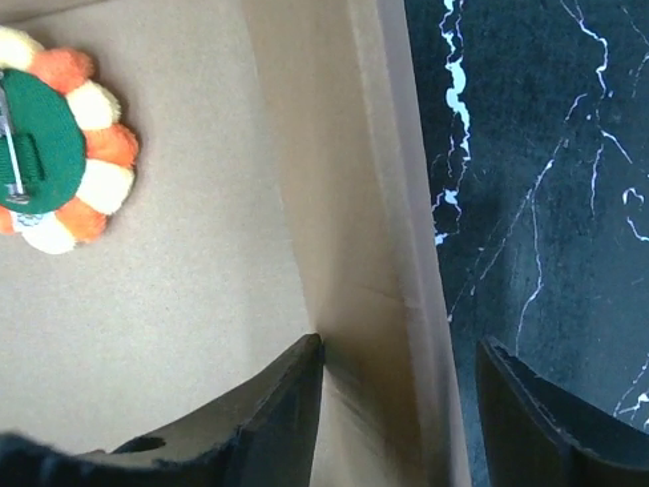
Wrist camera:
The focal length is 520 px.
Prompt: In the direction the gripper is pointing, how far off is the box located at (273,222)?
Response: 64 mm from the fingertips.

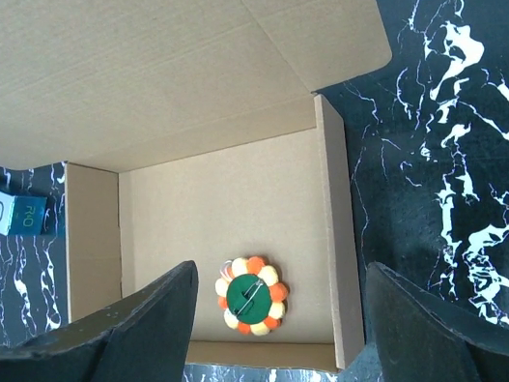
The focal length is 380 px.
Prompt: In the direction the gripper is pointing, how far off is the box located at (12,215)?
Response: 201 mm from the fingertips.

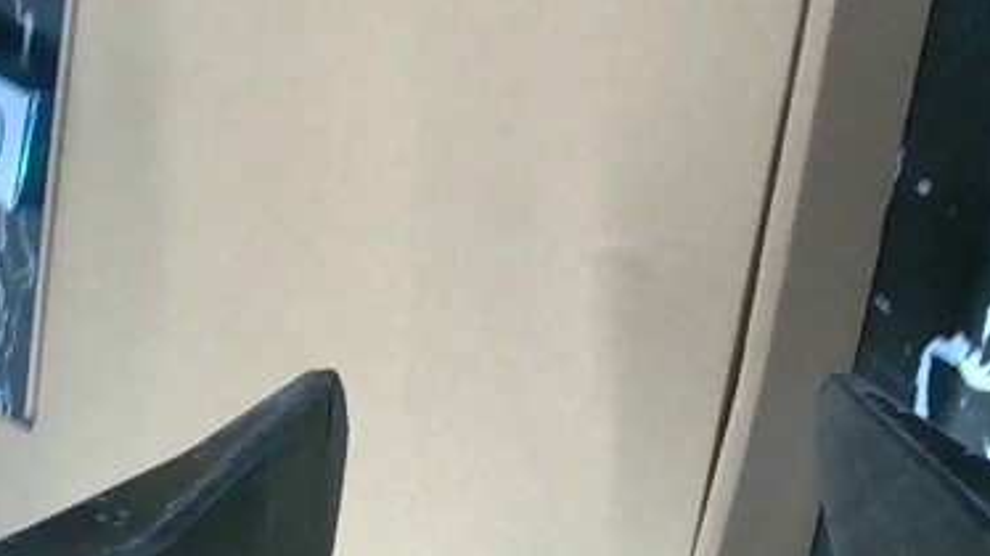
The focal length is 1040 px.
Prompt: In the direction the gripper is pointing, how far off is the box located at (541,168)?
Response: 80 mm from the fingertips.

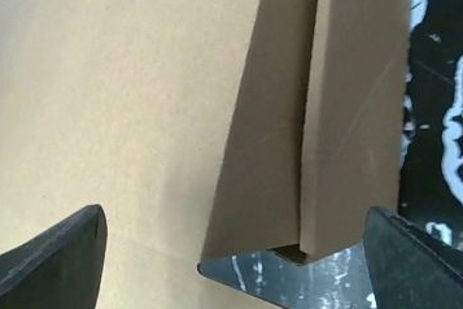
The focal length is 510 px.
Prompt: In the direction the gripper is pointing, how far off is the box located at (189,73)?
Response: 49 mm from the fingertips.

